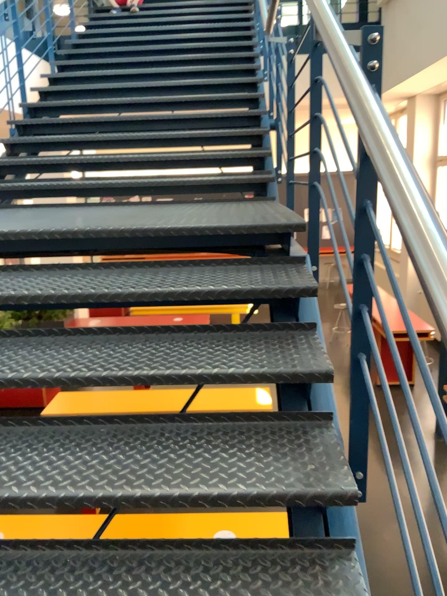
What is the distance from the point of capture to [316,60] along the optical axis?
198 cm

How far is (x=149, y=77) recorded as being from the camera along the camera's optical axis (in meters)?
4.95

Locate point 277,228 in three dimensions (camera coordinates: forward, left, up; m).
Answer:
(1.89, -0.21, 0.24)

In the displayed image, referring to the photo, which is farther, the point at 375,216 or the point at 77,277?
the point at 77,277

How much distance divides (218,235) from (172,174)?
1716 mm

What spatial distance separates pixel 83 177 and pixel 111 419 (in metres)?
2.51

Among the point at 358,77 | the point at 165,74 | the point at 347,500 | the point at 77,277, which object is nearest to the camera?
the point at 358,77

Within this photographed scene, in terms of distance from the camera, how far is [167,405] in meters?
1.52

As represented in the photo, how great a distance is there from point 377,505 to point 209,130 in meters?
3.23

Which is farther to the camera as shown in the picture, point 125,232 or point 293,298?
point 125,232

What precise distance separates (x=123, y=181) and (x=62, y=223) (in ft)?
4.95

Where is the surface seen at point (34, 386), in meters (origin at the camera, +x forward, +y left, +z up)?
(1.41, 0.53, -0.27)

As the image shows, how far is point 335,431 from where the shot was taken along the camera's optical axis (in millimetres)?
1369

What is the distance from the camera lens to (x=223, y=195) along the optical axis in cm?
337

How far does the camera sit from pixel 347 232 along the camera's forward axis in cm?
142

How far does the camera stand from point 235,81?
15.7 feet

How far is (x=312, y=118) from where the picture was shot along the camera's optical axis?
2.10 m

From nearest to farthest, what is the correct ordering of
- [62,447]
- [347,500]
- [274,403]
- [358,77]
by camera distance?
1. [358,77]
2. [347,500]
3. [62,447]
4. [274,403]

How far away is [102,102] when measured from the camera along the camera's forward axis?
450 centimetres

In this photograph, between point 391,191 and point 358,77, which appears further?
point 358,77

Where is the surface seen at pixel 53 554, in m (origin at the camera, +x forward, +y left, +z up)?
(1.19, 0.40, -0.63)

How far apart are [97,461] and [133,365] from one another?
0.29m

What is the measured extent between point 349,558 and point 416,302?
0.61m
